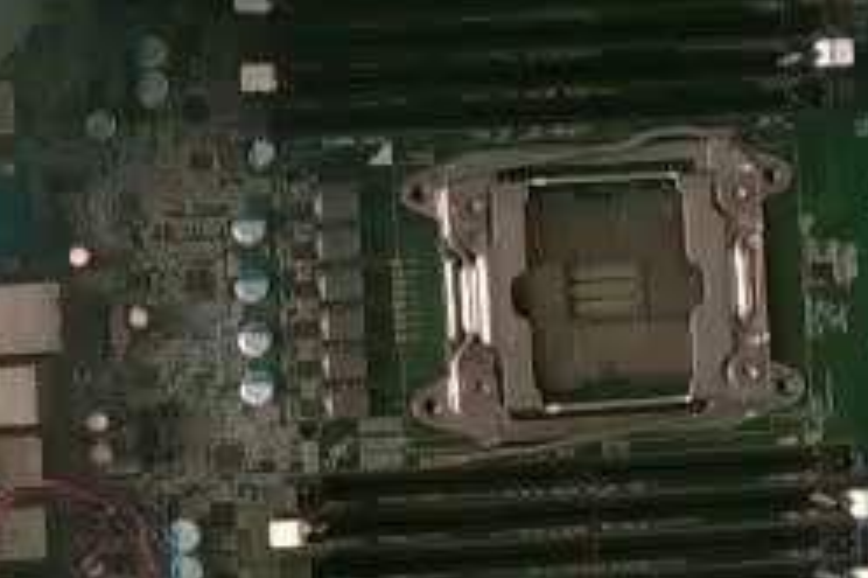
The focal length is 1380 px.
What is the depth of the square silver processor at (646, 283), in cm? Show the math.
Physical span ≈ 8.2 cm
Edge pixels: (450, 301), (763, 273)
Span in pixels = √((763 - 450)² + (301 - 273)²) = 314 px
Depth = focal length × physical span / span in pixels = 1380 × 8.2 / 314 = 36.0 cm
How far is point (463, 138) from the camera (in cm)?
36.3
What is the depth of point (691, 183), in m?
0.359
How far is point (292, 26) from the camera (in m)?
0.359
